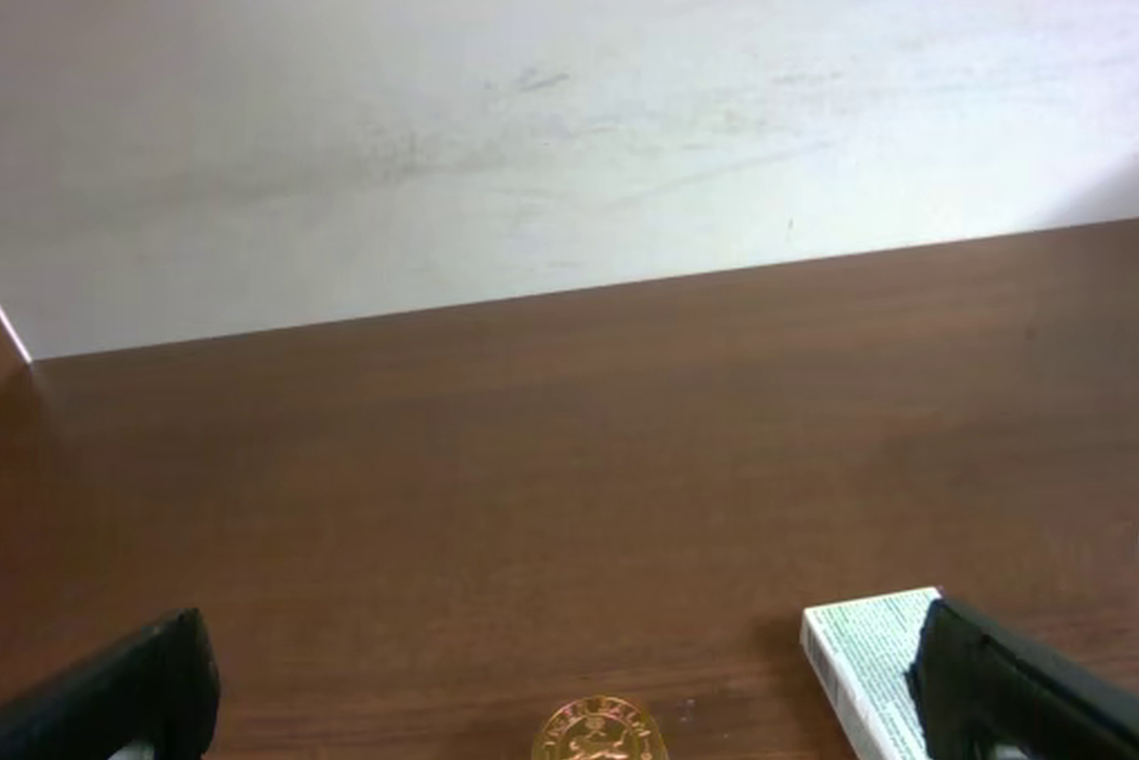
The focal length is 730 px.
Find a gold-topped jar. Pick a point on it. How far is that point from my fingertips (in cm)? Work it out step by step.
Where the fingertips would meet: at (565, 643), depth ≈ 9.5 cm
Gold-topped jar: at (597, 741), depth ≈ 20.7 cm
Forward = object depth - fingertip depth = 20.7 - 9.5 = 11.2 cm
Right of the fingertips ≈ 0.8 cm
Down from the fingertips ≈ 6.8 cm
Straight-line distance = √(forward² + right² + down²) = √(11.2² + 0.8² + 6.8²) = 13.1 cm
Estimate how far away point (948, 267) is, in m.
0.555
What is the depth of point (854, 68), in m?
0.529
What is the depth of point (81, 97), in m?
0.551
